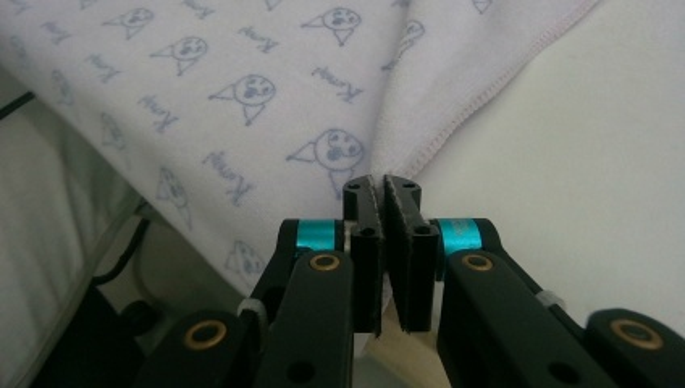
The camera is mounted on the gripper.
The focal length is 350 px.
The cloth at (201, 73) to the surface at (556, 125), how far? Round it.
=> 16 centimetres
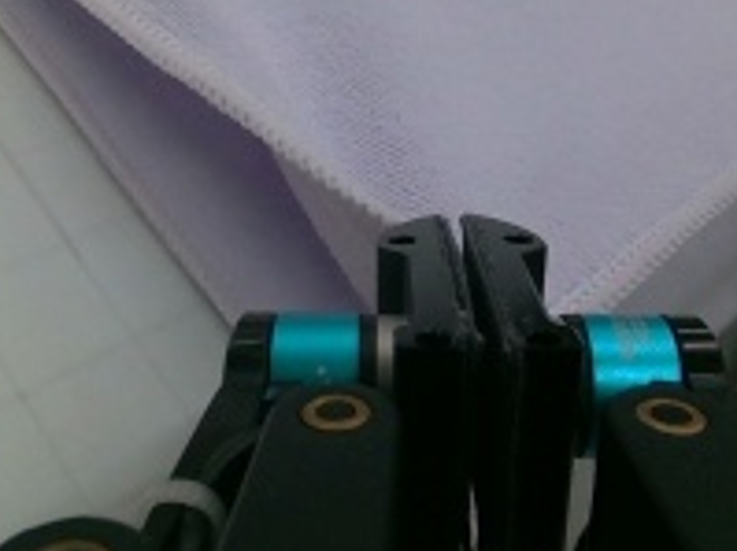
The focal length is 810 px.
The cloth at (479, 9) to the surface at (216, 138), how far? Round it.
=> 9 centimetres
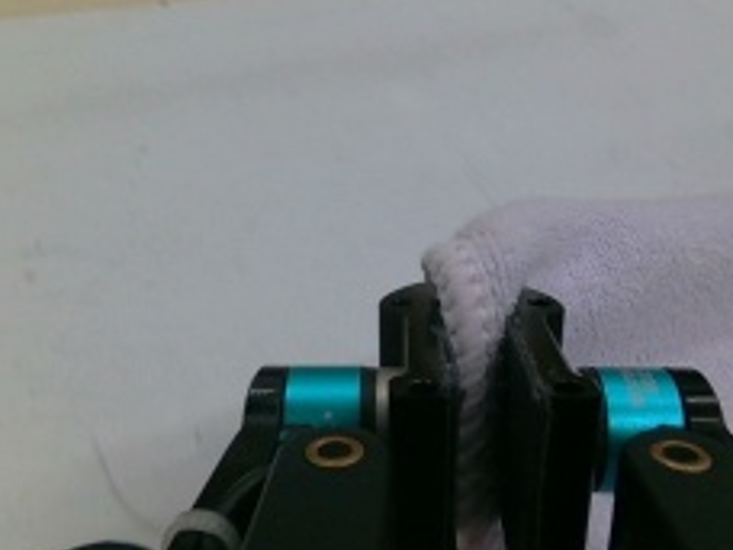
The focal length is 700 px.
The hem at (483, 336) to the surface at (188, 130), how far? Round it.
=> 18 centimetres
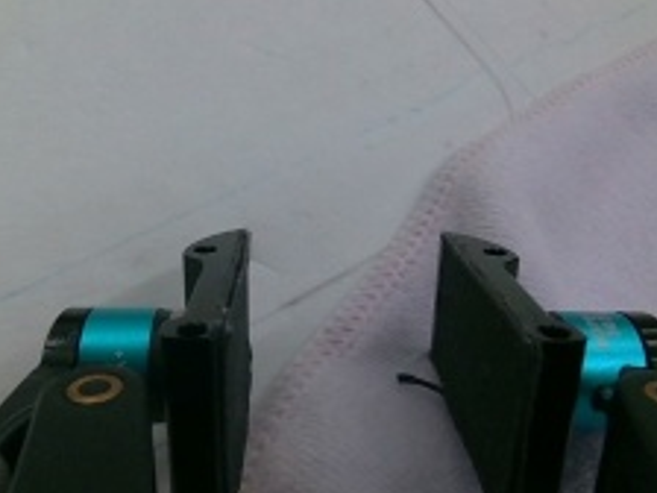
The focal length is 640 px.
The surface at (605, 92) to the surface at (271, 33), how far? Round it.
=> 8 centimetres
